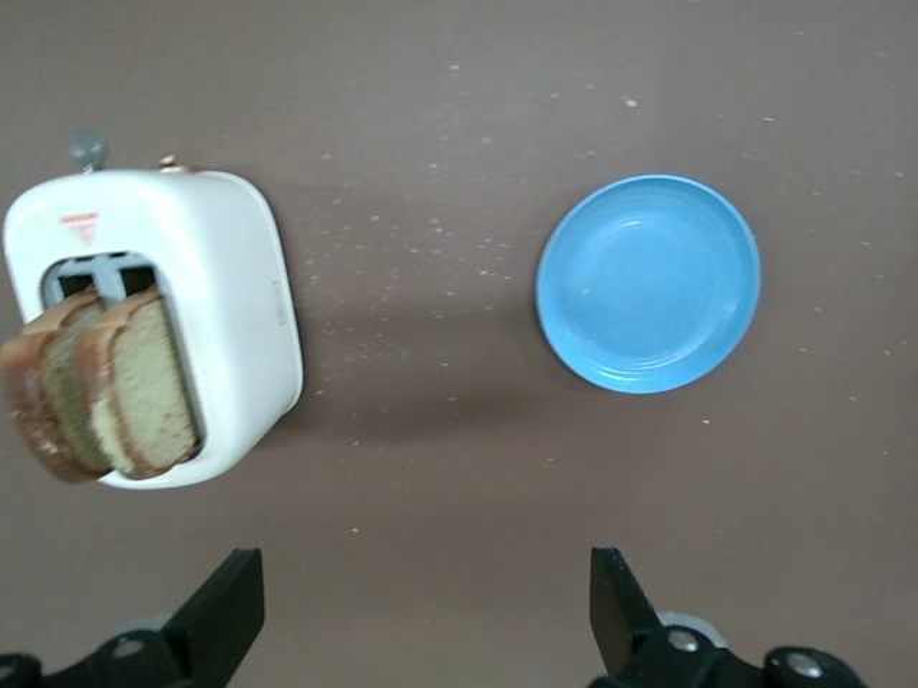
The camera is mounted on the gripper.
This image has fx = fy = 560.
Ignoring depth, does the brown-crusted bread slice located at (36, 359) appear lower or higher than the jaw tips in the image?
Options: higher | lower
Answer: higher
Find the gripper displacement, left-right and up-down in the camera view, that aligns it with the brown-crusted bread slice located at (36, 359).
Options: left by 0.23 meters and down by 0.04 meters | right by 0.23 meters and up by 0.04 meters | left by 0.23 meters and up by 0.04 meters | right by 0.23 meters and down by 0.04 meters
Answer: left by 0.23 meters and up by 0.04 meters
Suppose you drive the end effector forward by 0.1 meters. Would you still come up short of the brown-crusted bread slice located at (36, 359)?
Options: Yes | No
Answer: Yes
